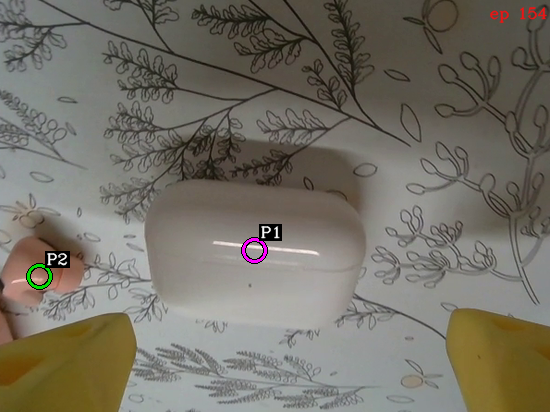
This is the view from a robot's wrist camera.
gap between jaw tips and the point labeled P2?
7.8 cm
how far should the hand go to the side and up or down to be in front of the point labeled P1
left by 0.9 cm, up by 2.1 cm
